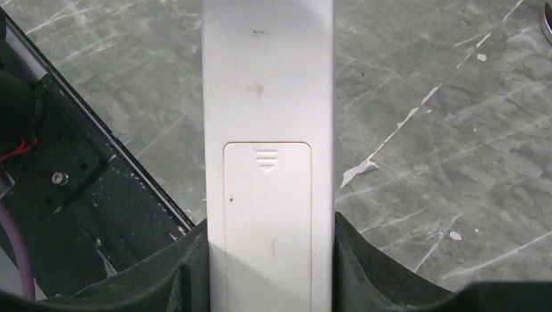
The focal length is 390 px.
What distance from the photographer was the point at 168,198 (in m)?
0.324

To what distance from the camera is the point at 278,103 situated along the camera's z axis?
3.99 inches

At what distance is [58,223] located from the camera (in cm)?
33.1

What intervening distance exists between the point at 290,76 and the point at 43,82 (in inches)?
13.99

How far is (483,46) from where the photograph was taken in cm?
30.3

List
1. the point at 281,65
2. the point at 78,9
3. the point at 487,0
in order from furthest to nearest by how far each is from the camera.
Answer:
the point at 78,9, the point at 487,0, the point at 281,65

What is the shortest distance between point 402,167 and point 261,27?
22.0cm

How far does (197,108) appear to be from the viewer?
33.9 cm

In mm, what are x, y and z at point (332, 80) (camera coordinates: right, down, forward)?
(15, -19, 100)

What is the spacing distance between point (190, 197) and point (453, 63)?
0.778ft

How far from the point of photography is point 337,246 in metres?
0.104

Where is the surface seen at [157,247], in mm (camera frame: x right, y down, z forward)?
(-95, 73, 313)

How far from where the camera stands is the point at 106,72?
366 millimetres

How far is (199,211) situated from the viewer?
31.6 cm

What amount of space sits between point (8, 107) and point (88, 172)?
0.256ft

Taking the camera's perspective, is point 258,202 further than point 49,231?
No

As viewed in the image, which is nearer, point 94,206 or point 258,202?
point 258,202

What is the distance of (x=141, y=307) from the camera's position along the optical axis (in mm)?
61

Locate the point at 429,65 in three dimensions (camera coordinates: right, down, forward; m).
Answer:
(0.123, -0.072, 0.308)

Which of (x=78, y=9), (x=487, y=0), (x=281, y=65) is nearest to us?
(x=281, y=65)

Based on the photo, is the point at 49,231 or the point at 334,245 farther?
the point at 49,231

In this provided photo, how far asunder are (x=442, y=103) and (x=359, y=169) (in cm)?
8.3

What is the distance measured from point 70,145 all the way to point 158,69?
0.332ft
